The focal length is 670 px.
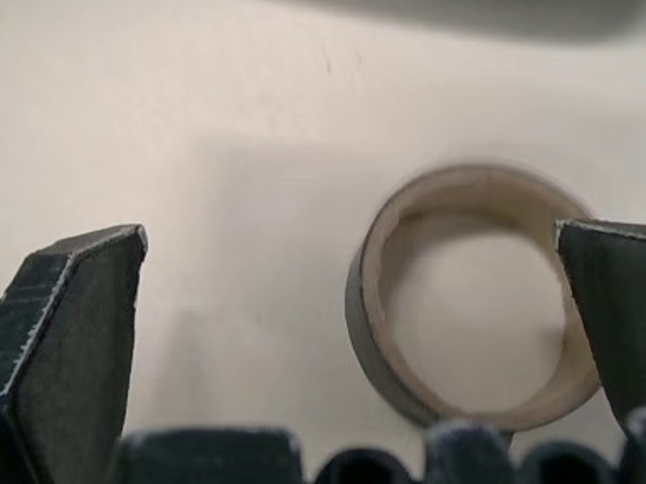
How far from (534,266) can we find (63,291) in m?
0.095

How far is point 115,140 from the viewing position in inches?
5.21

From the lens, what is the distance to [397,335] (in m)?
0.126

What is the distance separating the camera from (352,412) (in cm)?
12.1

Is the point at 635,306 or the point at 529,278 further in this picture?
the point at 529,278

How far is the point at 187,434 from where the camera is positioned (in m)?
0.053

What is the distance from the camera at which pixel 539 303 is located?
13.2cm

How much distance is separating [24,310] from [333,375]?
6.7 cm

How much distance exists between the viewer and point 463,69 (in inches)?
5.70

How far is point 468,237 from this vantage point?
134 millimetres

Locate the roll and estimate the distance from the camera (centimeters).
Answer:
(475,299), 13.0 centimeters

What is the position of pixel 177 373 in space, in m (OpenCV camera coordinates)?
(-0.026, 0.024, 0.120)

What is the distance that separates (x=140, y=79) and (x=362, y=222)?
0.180 feet

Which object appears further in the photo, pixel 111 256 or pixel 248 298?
pixel 248 298

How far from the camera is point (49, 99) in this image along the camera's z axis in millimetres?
133

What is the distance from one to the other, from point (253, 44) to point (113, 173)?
41mm

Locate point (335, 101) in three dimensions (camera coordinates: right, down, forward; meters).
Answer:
(0.003, -0.030, 0.140)

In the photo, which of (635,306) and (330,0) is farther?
(330,0)
